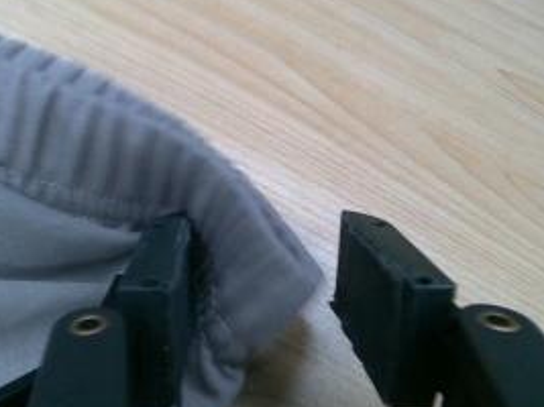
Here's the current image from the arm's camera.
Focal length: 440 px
What's the depth of the spot at (x=318, y=330) in this frame? (in inches) Answer in JSON. Answer: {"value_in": 4.8}
Tell me the distance from the viewpoint to the spot at (x=514, y=257). (in inches) Answer in JSON. Answer: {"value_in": 6.2}
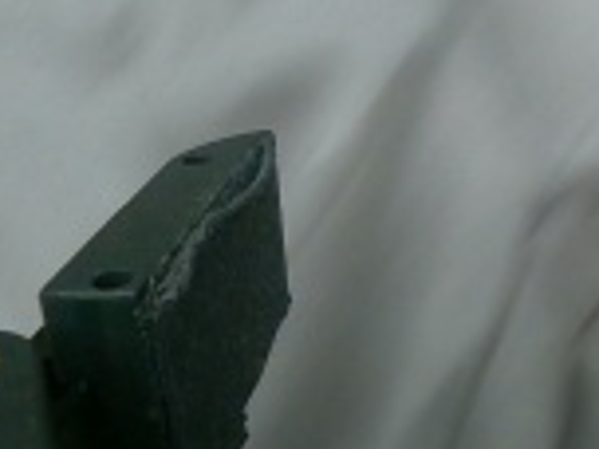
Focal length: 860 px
What's the depth of the spot at (x=112, y=163) in this frame? (in inches) Answer in JSON. Answer: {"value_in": 8.6}
Tell me the distance from the viewpoint to the spot at (x=124, y=415). (in inches) Answer in JSON. Answer: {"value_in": 3.0}
